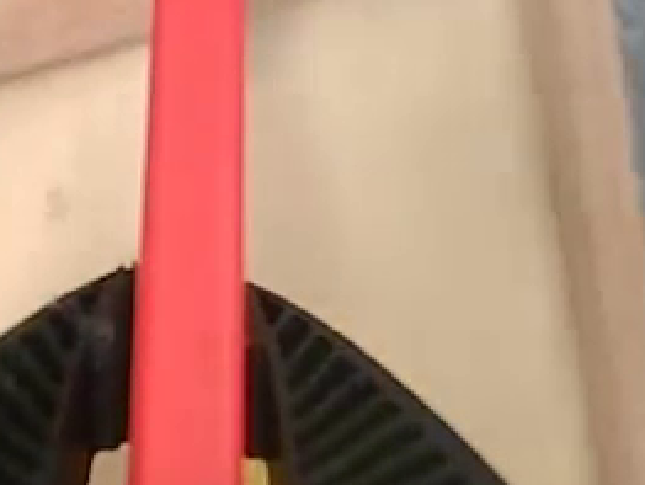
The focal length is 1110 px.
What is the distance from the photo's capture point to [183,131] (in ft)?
0.35

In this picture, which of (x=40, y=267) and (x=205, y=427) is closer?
(x=205, y=427)

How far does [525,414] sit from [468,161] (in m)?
0.04

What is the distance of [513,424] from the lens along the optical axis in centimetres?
17.0

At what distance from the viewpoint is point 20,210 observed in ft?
0.43

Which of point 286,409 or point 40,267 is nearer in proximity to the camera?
point 286,409

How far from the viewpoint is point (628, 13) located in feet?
0.53

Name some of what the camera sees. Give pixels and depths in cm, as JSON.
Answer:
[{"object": "square wooden tray", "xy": [65, 23], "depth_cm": 12.3}]

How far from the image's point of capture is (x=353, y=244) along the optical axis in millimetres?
152

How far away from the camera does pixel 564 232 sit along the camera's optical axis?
0.527 ft

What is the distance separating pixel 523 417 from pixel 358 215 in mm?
43

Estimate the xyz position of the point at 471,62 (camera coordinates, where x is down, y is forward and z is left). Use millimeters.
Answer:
(-24, 150, -20)

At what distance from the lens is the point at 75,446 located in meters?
0.10

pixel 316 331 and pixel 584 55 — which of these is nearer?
pixel 316 331

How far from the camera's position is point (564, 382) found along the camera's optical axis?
0.561ft

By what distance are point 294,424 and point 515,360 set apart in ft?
0.23

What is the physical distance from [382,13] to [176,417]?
0.06m

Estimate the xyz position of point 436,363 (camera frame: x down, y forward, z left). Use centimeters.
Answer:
(1.7, 16.2, -1.6)
